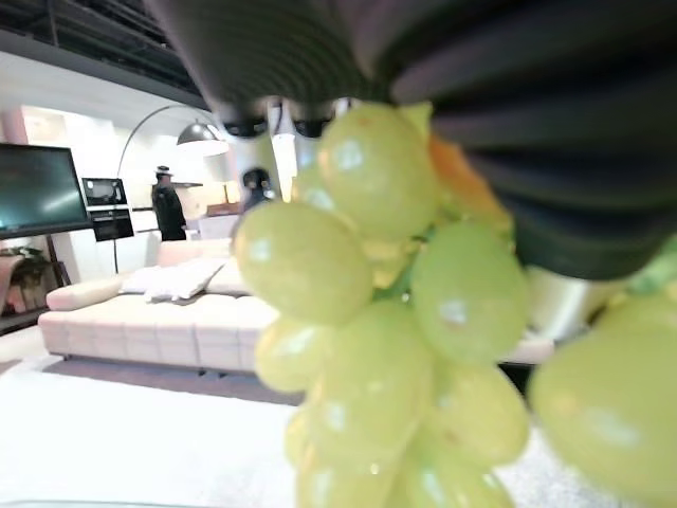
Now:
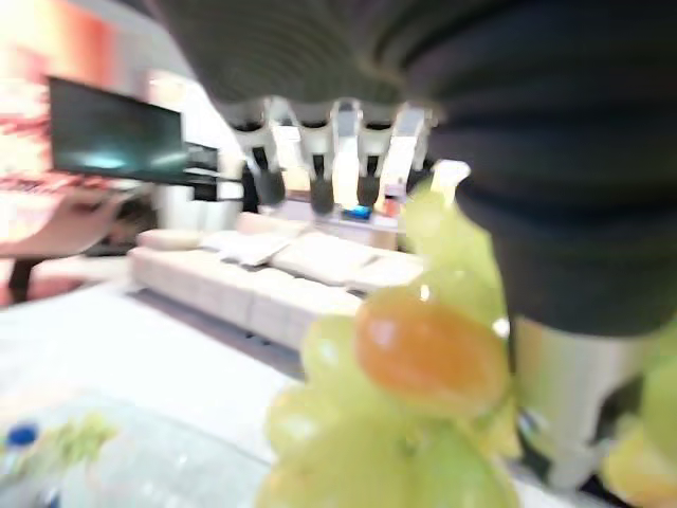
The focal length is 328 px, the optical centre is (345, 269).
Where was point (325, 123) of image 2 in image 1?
on the gripper
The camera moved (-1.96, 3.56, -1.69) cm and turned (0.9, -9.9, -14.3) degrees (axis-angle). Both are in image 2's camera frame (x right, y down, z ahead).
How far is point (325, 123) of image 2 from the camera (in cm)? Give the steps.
In image 1: it moves with the camera, so can't triangulate
Depth ≈ 11.5 cm
